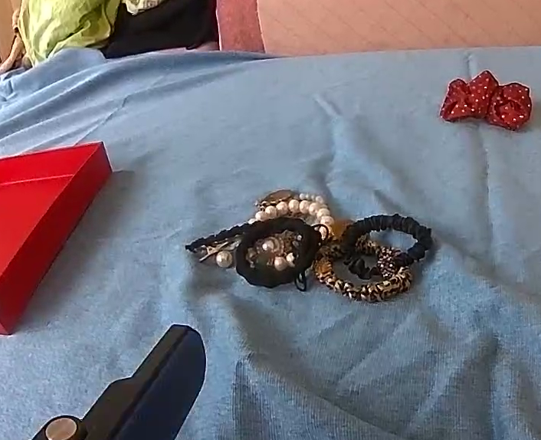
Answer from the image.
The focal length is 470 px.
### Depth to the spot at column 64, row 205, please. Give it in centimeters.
41.1 centimetres.

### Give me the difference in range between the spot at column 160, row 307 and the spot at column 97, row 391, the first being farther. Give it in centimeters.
The spot at column 160, row 307 sits 4.7 centimetres further back.

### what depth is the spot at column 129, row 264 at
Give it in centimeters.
36.0 centimetres or so.

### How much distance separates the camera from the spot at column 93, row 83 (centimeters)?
About 72.2 centimetres.

